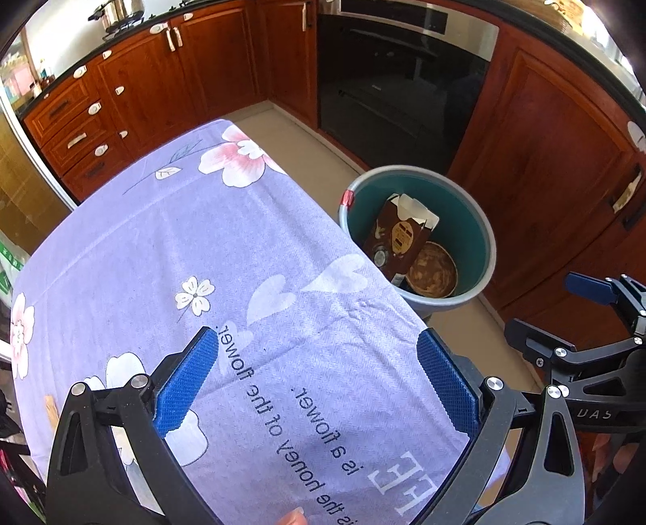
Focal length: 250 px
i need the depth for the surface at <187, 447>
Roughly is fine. 14 cm.
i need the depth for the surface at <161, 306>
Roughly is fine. 20 cm.
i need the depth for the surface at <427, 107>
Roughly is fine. 47 cm.
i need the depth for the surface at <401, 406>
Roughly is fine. 16 cm.
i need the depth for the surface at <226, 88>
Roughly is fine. 100 cm.
